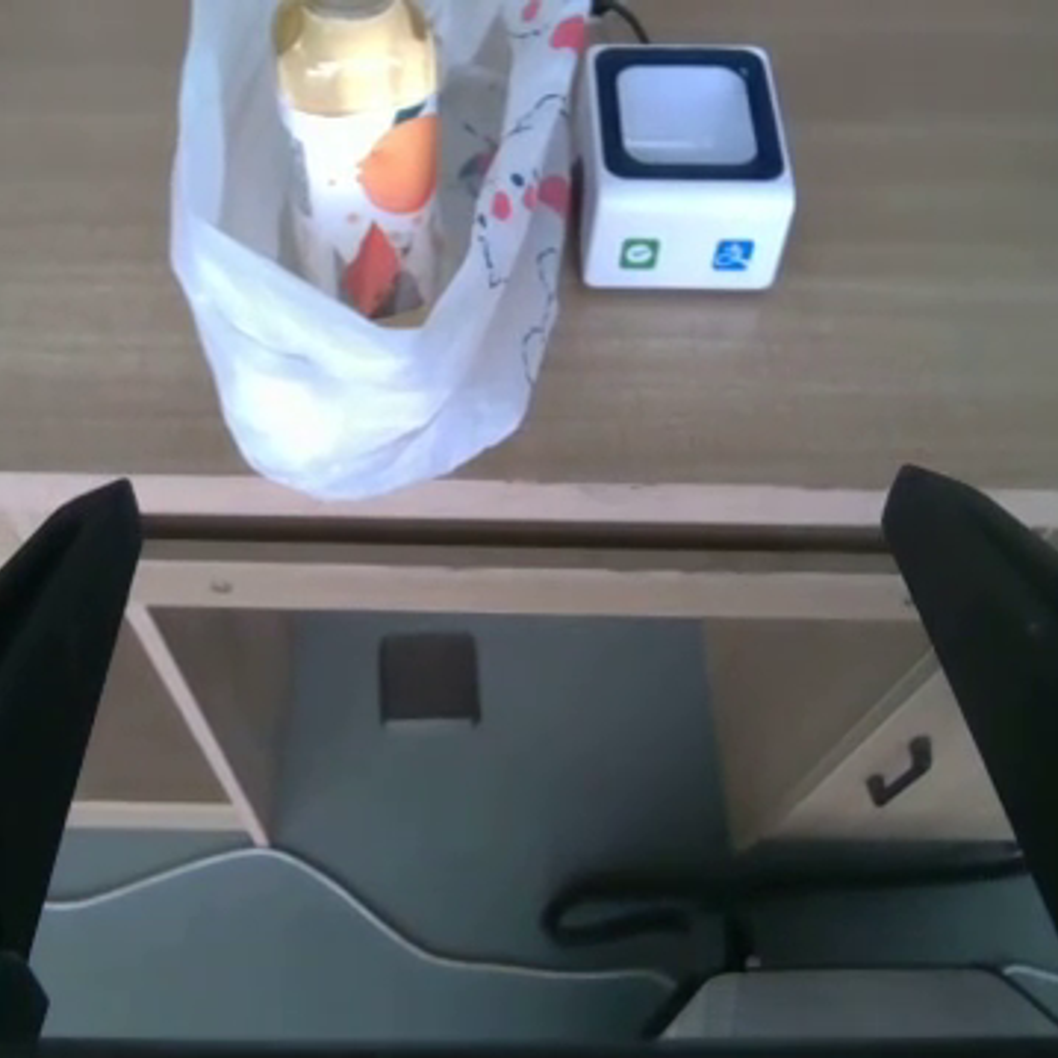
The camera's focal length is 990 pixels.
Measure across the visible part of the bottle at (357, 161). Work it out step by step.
True size ≈ 5.7 cm
Edges: (294, 164), (436, 158)
Apparent size = √((436 − 294)² + (164 − 158)²) = 142 px
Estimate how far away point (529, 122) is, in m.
0.38
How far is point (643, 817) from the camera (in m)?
1.06
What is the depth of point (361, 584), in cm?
52.8
